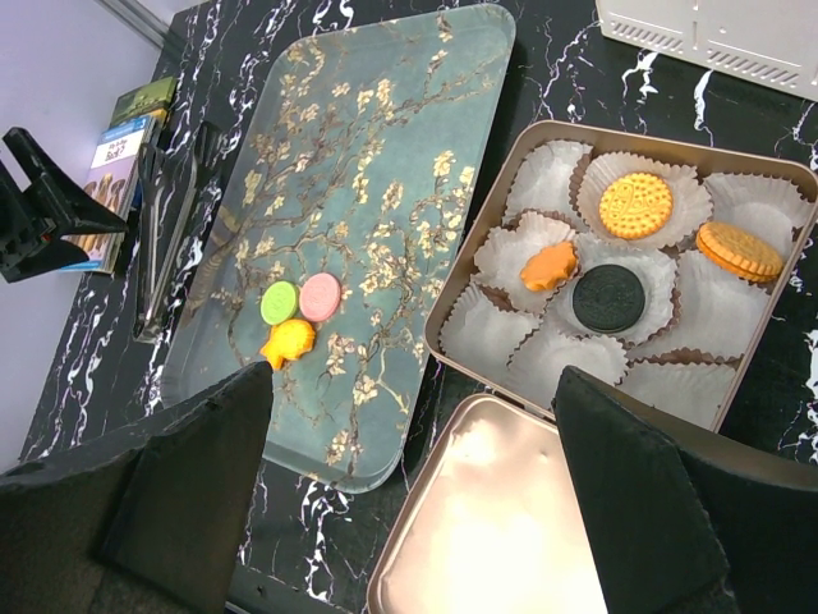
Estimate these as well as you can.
Would advancing the gripper 0.4m along its pointing direction leave the fingertips short of the point level with the orange cookie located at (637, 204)? Answer in JSON. -> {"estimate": false}
are the fingers sitting to the left of the orange cookie? Answer in JSON. -> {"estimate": true}
Is the claw currently positioned right of the black disc? Answer in JSON. -> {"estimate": false}
